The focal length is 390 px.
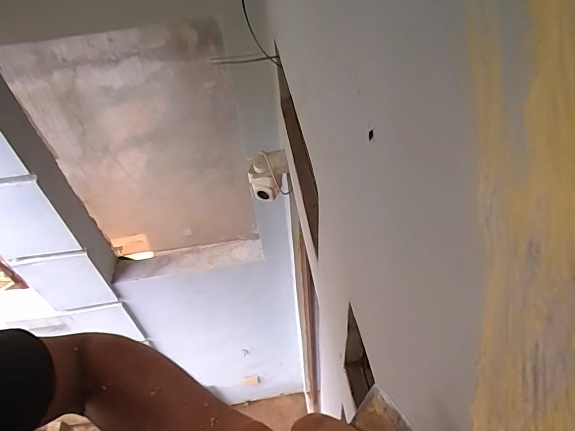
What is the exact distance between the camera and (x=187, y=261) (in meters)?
1.555

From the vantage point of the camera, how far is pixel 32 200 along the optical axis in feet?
3.798

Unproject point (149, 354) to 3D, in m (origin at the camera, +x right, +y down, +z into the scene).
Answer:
(-0.125, 0.126, 0.353)

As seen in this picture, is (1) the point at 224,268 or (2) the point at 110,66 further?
(2) the point at 110,66

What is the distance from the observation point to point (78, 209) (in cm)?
131.6

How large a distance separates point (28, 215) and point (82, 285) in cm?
38.6

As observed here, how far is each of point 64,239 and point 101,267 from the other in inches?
8.77

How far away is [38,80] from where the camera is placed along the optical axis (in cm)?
226.7

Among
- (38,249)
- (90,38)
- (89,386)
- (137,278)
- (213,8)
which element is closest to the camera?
(89,386)

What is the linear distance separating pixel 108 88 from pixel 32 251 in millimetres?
1247

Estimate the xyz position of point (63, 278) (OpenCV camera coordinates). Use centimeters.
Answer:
(-83.0, 23.1, 144.1)

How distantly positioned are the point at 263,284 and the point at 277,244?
16.7cm

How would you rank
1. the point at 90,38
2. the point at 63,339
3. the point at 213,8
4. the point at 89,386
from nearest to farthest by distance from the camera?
the point at 89,386, the point at 63,339, the point at 213,8, the point at 90,38

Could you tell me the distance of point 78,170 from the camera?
2.527m

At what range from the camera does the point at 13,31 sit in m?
0.825

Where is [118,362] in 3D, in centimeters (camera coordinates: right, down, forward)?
(-15.0, 13.0, 34.4)

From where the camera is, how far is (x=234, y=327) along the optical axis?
5.179 ft

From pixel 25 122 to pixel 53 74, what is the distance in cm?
135.4

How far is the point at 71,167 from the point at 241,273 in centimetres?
166.7

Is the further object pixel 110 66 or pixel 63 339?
pixel 110 66

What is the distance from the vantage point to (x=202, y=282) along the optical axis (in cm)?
155.8

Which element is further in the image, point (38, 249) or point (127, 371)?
point (38, 249)

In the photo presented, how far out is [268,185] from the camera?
0.970 metres
